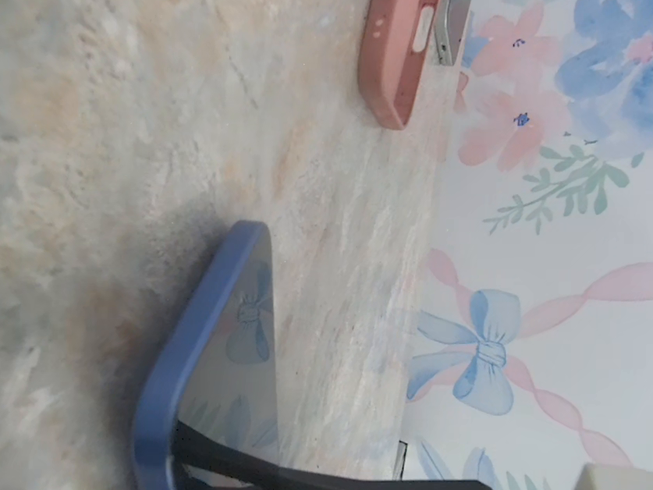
Operator: Does the camera see pixel (99, 474) at a greater distance than pixel (615, 20)? Yes or no?
Robot: no
Operator: Which is closest to the camera between pixel (491, 60) and pixel (398, 104)?
Robot: Pixel (398, 104) is closer.
Operator: Which is nearest the camera out of pixel (297, 439) and pixel (514, 79)?
Robot: Pixel (297, 439), it seems.
